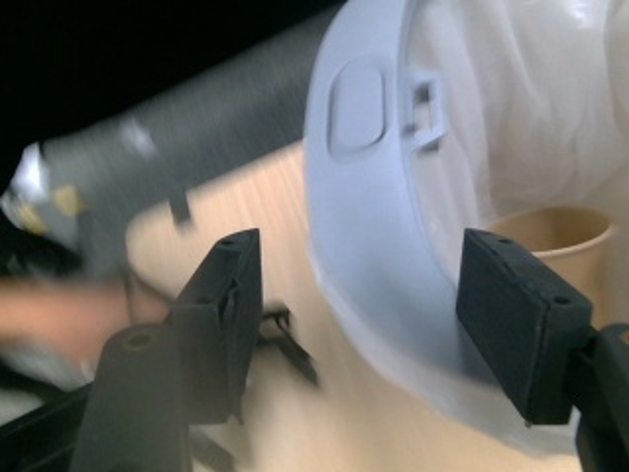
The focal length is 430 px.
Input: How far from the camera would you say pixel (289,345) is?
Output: about 13.6in
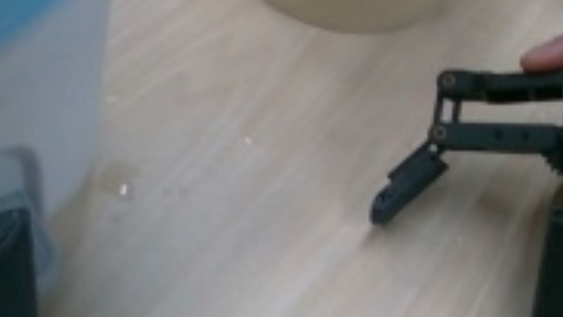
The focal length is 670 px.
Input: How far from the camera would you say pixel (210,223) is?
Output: about 11.3in
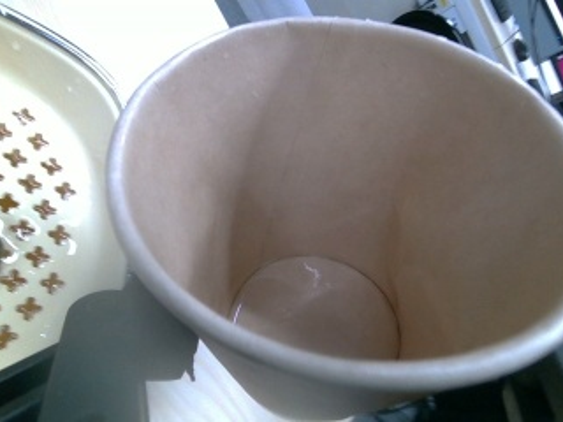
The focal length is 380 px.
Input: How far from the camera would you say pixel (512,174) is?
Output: about 3.1in
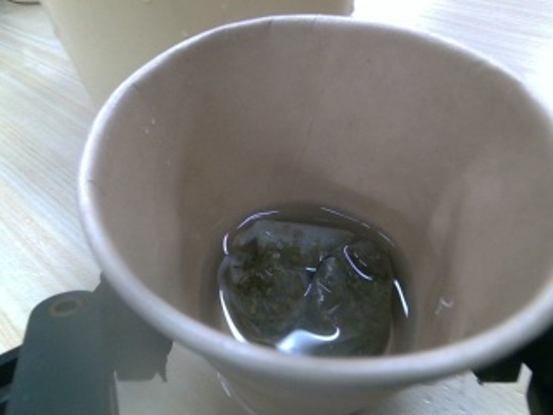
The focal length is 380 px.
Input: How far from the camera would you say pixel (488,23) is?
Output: about 10.2in
